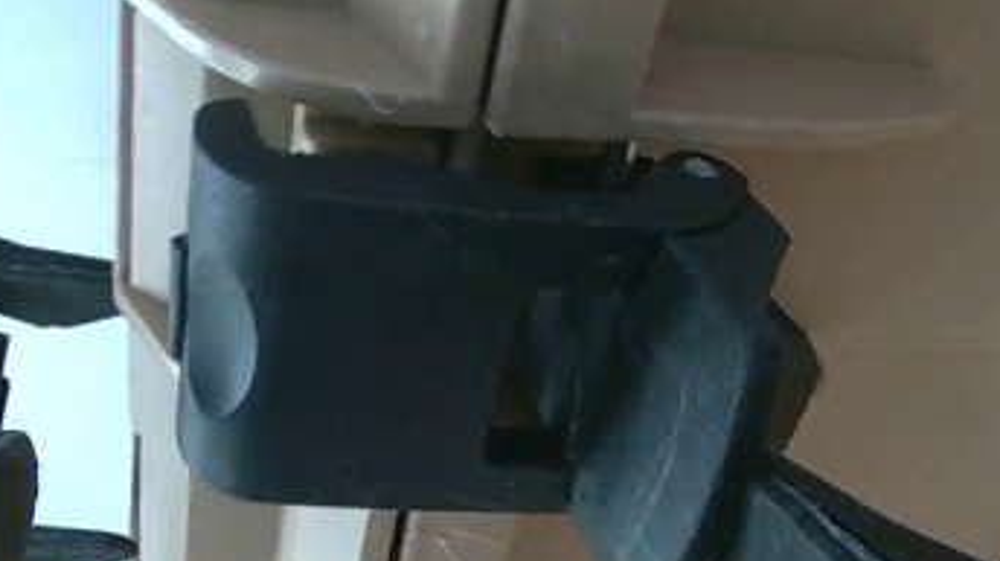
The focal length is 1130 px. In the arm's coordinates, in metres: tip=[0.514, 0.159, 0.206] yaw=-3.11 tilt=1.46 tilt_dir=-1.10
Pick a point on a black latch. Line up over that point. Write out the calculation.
Black latch: pixel (411, 335)
Going straight down, the gripper lands at: (364, 461)
Error right in the image: about 0.015 m
Error up in the image: about 0.014 m
Image right, in the arm's axes = (cos(yaw), sin(yaw)) = (cos(-3.11), sin(-3.11)) = (-1.000, -0.032)
Image up, in the arm's axes = (-sin(yaw), cos(yaw)) = (0.032, -1.000)
Move = error right * image right + error up * image up = 0.015 * (-1.000, -0.032) + 0.014 * (0.032, -1.000) = (-0.015, -0.014) m
Goal = tip + move = (0.514, 0.159) + (-0.015, -0.014) = (0.499, 0.145) m
Distance to move = sqrt((-0.015)^2 + (-0.014)^2) = 0.021 m
Lined up before moving (within 0.02 m)? 0.021 >= 0.02, so no
